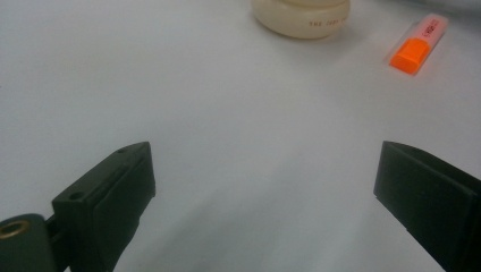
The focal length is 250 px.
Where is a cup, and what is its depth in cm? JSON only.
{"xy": [301, 17], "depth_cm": 22.4}
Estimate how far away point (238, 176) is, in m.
0.15
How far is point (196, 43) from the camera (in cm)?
22.9
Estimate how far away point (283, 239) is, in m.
0.13
